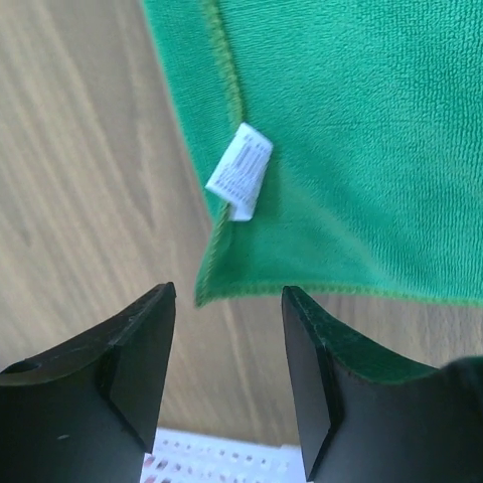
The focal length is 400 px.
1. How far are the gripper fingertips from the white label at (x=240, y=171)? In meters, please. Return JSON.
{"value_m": 0.045}
